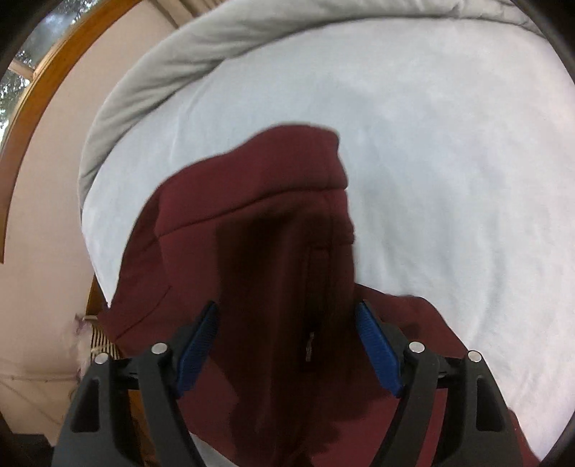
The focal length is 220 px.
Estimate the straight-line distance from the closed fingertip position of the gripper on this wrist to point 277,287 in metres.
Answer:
0.01

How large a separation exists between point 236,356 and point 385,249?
0.12m

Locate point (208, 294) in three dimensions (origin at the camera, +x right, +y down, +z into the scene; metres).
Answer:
(-0.055, 0.037, 0.145)

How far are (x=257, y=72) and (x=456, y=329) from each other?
326 millimetres

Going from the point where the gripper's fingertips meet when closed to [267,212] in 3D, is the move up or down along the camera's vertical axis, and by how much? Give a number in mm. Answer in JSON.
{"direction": "up", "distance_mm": 54}

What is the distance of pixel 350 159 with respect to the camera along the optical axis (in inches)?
5.99

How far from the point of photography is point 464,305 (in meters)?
0.10

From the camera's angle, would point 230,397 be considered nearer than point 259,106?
Yes

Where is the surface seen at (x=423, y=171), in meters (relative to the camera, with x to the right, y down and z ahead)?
(0.098, -0.050, 0.132)

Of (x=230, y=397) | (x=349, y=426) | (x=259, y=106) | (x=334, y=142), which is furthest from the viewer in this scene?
(x=259, y=106)

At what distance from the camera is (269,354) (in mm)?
129

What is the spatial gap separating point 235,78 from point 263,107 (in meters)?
0.10

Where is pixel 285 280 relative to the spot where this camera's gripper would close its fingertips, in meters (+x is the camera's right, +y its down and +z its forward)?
(-0.001, -0.012, 0.002)

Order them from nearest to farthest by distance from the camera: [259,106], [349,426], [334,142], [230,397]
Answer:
1. [349,426]
2. [230,397]
3. [334,142]
4. [259,106]

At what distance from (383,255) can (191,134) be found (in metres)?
0.23

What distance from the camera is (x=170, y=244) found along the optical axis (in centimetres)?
15.8

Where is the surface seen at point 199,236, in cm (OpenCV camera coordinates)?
(-6.2, -0.4, 14.9)

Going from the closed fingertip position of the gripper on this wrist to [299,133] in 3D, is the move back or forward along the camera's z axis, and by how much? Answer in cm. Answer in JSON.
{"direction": "forward", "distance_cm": 2.6}

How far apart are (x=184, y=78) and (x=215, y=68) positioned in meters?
0.05

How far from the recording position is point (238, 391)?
128mm

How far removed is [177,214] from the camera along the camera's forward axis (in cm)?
15.8

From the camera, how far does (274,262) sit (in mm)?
139

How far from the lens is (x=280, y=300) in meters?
0.13

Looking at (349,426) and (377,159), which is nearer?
(349,426)

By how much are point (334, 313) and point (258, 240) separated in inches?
2.58

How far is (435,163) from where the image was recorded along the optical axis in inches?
5.10
